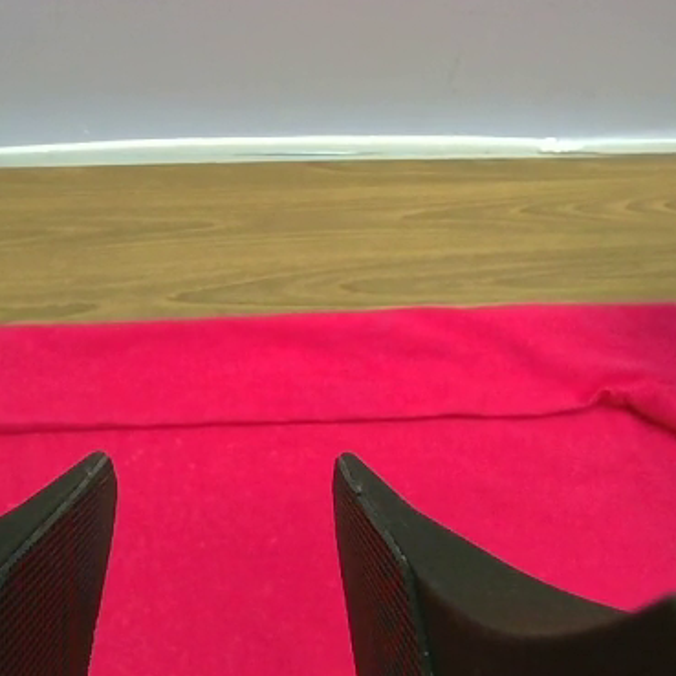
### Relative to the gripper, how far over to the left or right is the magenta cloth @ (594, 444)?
22 centimeters to the right

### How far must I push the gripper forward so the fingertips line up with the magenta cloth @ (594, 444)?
roughly 18 centimeters

